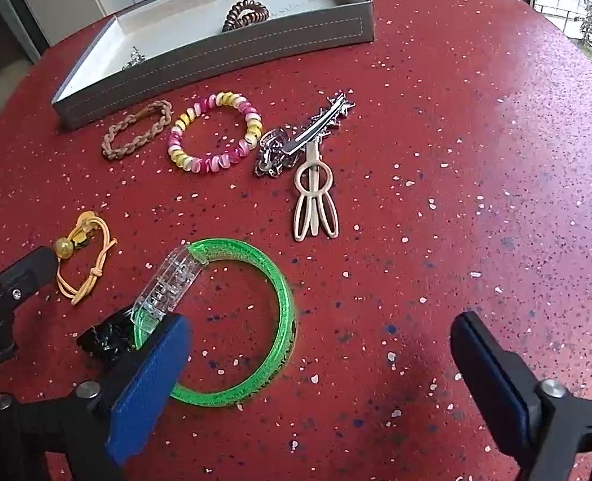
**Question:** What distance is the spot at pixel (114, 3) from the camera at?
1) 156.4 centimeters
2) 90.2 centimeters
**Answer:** 2) 90.2 centimeters

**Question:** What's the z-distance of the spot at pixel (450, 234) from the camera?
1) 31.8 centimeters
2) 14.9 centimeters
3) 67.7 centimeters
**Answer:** 2) 14.9 centimeters

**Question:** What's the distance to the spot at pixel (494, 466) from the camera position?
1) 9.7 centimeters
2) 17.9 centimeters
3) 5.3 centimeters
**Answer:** 1) 9.7 centimeters

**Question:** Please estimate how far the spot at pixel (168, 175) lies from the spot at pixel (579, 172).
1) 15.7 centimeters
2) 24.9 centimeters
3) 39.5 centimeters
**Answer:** 2) 24.9 centimeters

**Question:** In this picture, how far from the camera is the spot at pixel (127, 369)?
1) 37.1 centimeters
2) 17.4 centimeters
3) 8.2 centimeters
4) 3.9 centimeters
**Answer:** 3) 8.2 centimeters

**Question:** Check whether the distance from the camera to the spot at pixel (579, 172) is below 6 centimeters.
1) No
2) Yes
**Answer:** 1) No

